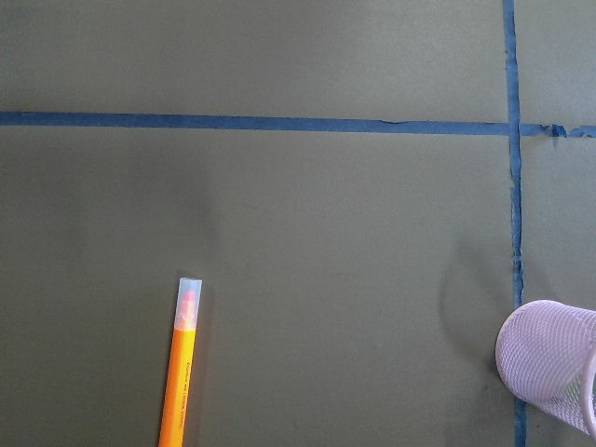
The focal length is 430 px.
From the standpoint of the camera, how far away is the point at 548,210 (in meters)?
0.350

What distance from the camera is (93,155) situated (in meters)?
0.316

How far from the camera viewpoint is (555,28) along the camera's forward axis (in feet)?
1.178

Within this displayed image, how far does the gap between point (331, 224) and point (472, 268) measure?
118mm

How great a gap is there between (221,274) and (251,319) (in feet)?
0.134

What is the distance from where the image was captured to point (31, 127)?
0.313 metres

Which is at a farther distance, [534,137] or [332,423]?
[534,137]

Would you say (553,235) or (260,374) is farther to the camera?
(553,235)

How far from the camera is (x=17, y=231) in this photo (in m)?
0.308

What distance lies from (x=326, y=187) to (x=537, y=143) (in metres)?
0.178

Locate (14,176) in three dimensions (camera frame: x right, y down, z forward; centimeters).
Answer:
(-20.4, -3.6, 31.0)

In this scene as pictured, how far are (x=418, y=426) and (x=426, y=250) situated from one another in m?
0.133

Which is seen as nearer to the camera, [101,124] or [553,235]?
[101,124]

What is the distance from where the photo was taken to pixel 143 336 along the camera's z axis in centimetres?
31.3

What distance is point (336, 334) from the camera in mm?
327

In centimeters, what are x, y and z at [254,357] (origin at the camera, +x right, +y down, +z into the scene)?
(-3.2, 9.7, 32.0)

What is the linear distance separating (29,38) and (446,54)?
31.8cm

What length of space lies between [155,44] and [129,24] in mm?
24

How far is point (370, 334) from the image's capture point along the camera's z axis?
12.99 inches

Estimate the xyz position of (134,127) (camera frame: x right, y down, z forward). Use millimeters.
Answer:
(-121, -73, 320)

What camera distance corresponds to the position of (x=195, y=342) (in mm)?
316
